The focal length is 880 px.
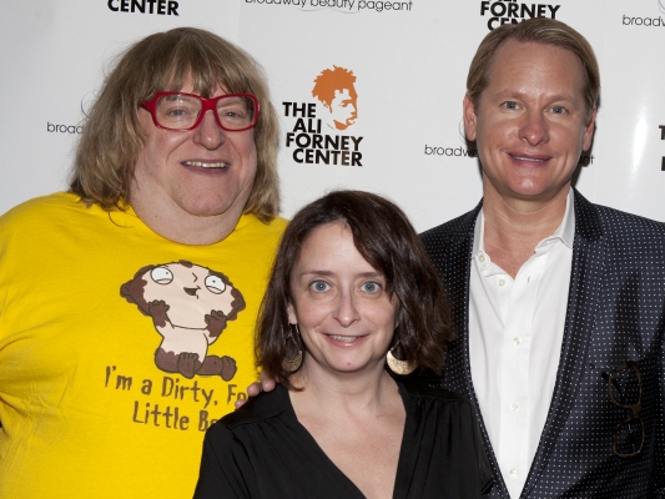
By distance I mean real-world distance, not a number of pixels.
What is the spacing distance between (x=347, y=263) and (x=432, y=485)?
0.51 meters

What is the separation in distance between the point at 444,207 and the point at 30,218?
1.49 m

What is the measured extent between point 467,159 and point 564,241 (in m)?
0.82

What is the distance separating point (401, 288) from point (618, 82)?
1.57 m

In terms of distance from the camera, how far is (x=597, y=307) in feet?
7.68

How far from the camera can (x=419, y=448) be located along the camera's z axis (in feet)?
6.49

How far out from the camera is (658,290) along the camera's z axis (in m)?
2.35

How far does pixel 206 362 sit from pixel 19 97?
1548mm

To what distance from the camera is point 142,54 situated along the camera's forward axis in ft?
8.14

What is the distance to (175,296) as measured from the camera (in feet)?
7.59

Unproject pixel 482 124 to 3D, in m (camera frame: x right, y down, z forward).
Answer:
(0.43, -0.36, 2.54)

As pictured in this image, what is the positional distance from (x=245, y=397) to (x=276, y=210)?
68 cm

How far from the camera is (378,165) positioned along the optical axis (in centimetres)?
321

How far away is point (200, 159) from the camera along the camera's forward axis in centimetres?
239

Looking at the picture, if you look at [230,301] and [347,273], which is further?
[230,301]

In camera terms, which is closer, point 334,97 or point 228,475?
point 228,475

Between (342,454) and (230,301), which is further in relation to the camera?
(230,301)

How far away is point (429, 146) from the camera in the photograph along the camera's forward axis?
3.21 metres

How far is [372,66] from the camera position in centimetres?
319

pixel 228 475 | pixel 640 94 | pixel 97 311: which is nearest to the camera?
pixel 228 475

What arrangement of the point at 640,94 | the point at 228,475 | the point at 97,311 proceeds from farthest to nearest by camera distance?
the point at 640,94
the point at 97,311
the point at 228,475

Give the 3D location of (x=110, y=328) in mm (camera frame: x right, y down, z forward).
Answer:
(-569, 203, 2251)

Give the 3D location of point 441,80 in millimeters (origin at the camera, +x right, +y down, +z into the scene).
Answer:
(391, -610, 3192)
